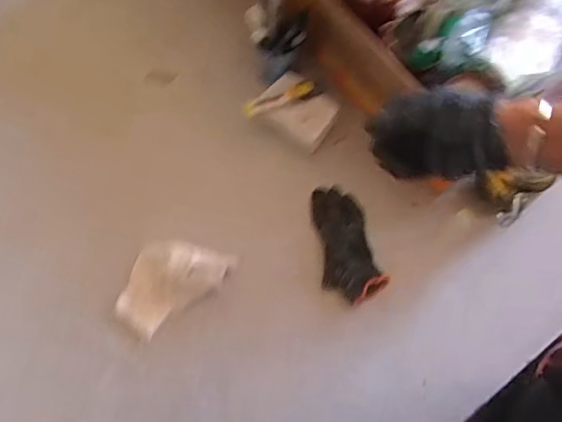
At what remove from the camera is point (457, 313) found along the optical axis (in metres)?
0.773

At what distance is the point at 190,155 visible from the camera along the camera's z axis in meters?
0.840

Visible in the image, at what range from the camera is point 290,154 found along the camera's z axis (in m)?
0.829

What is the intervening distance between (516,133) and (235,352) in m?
0.490

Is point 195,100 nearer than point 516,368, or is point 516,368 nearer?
point 516,368

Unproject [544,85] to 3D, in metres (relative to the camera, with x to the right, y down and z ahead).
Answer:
(0.329, -0.157, 0.665)

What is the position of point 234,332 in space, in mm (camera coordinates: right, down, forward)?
(-68, 178, 787)

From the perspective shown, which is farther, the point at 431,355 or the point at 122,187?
the point at 122,187

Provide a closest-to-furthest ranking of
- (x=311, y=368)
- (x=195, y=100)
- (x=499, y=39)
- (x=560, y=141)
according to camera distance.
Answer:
(x=560, y=141)
(x=499, y=39)
(x=311, y=368)
(x=195, y=100)

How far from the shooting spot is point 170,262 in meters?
0.754

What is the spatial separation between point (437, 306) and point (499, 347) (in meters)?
0.099

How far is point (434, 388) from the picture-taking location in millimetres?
727

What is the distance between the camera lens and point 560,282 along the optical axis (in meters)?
0.767

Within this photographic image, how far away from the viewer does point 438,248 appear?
80.2cm

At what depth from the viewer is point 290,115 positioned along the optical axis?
32.23 inches

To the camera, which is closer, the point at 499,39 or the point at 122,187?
the point at 499,39

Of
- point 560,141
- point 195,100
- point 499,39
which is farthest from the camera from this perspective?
point 195,100

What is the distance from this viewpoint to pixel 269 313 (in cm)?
81.1

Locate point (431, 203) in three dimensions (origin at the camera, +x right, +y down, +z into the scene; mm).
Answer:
(228, -11, 814)

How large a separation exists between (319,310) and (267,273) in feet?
0.327

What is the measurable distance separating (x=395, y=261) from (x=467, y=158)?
0.330m

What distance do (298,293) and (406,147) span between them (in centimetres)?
37.1

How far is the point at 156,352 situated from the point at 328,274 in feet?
0.867
